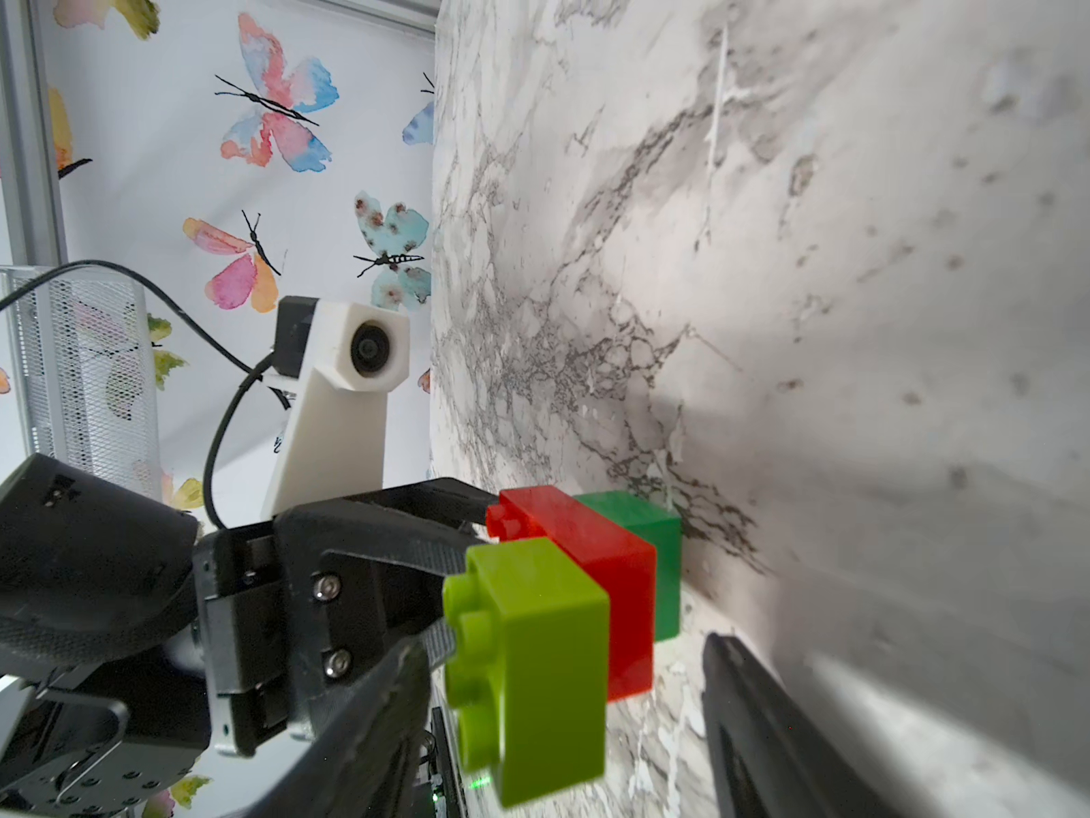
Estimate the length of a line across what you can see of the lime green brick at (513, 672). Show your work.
Real size ≈ 3.0 cm
Endpoints: (445, 674), (607, 670)
Size in pixels = √((607 − 445)² + (674 − 670)²) = 162 px
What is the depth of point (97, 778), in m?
0.18
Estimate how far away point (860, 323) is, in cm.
7.9
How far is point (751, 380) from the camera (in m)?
0.10
